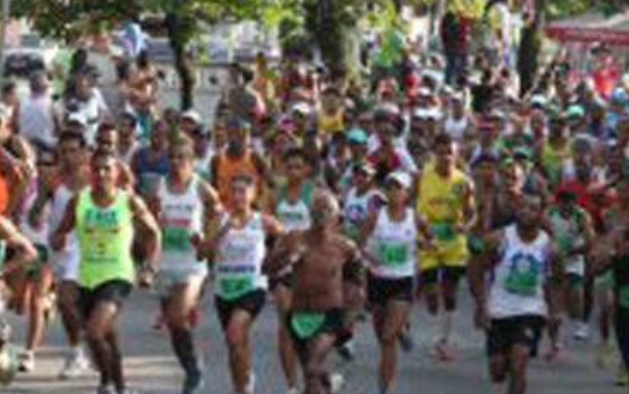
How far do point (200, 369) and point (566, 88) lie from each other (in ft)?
89.6

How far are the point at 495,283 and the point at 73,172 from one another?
10.2ft

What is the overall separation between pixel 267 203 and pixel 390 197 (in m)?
2.36

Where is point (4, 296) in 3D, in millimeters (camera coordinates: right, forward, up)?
(-2186, 15395, -703)

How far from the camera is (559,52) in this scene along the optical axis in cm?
5937

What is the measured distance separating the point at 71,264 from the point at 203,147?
5934 mm

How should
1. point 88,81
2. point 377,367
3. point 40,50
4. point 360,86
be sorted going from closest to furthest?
point 377,367 → point 88,81 → point 360,86 → point 40,50

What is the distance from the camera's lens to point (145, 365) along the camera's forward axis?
16228mm

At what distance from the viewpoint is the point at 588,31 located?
54.3 m

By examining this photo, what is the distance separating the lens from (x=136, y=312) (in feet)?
62.9

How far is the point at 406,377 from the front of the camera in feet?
55.0

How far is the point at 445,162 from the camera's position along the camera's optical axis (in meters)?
17.7

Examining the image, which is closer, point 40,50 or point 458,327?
point 458,327

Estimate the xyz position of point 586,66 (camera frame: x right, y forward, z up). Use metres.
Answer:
(7.11, 57.67, 3.41)

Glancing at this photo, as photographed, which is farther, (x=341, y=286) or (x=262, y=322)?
(x=262, y=322)

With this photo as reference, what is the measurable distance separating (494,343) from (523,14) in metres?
26.8

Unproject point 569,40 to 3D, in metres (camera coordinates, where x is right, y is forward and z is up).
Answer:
(6.26, 54.10, 3.84)

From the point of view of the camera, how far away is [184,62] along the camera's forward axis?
25804 mm

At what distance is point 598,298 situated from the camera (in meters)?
18.3

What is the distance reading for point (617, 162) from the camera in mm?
21539

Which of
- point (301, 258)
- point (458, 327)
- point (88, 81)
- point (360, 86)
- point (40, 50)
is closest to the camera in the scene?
point (301, 258)

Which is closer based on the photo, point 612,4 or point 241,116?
point 241,116

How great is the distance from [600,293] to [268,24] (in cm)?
846
